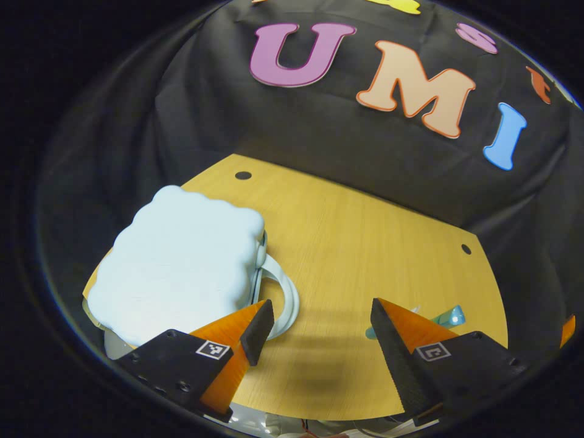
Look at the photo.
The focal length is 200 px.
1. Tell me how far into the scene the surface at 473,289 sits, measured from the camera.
38.1 cm
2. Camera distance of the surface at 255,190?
60.1 cm
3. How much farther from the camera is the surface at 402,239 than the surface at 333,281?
13.3 cm
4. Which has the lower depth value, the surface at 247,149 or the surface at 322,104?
the surface at 322,104
